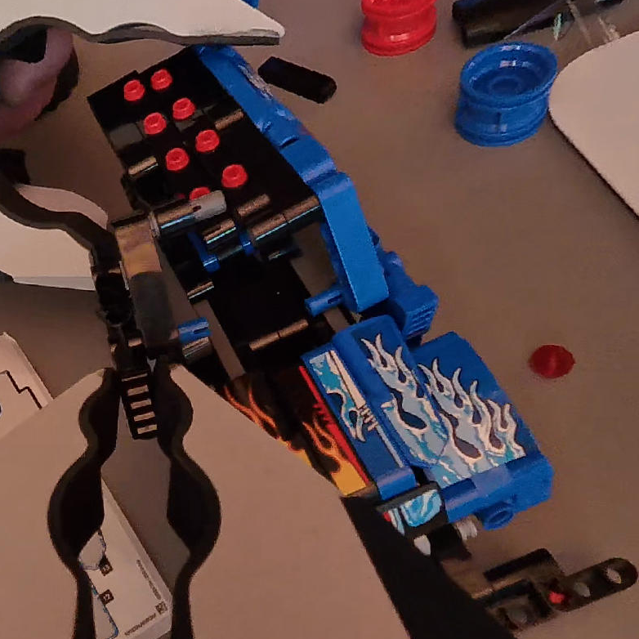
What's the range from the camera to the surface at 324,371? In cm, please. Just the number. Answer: 15.5
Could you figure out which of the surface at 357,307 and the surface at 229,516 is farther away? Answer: surface at 357,307
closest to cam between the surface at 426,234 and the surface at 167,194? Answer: surface at 167,194
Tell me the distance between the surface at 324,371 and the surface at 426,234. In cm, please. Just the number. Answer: 12.1
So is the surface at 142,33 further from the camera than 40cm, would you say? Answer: no
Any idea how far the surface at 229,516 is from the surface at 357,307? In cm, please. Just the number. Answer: 8.6
